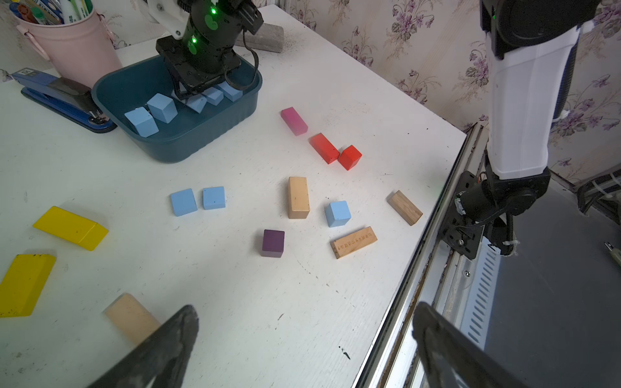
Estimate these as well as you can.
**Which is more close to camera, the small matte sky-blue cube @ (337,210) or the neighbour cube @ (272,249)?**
The neighbour cube is closest.

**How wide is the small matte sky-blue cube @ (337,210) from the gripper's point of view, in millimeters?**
Around 39 millimeters across.

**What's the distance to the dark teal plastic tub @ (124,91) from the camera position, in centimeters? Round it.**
I'd estimate 36 centimeters.

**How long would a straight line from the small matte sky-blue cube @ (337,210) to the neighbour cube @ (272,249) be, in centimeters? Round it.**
I'd say 12 centimeters.

